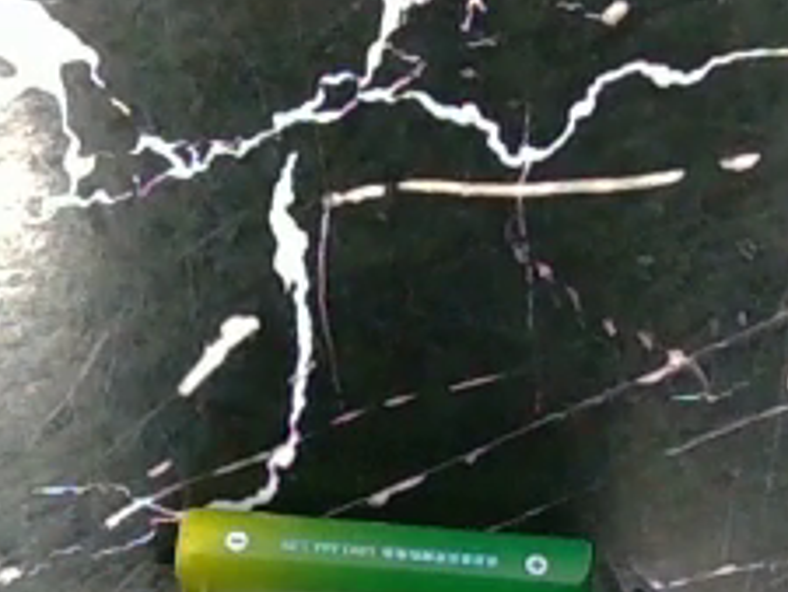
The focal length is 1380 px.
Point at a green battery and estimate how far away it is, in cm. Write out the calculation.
Pixel: (253, 562)
Edges: (176, 554), (591, 588)
Apparent size = √((591 - 176)² + (588 - 554)²) = 416 px
Actual size ≈ 4.3 cm
Depth = focal length × actual size / apparent size = 1380 × 4.3 / 416 = 14.3 cm
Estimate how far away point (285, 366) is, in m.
0.143
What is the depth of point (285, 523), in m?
0.143
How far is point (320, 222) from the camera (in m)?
0.138
